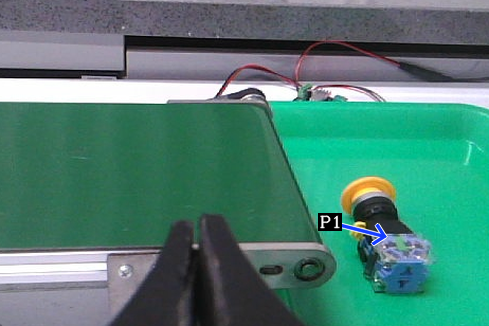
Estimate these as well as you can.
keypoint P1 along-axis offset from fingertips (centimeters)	18.4
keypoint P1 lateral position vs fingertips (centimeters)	11.5 to the right
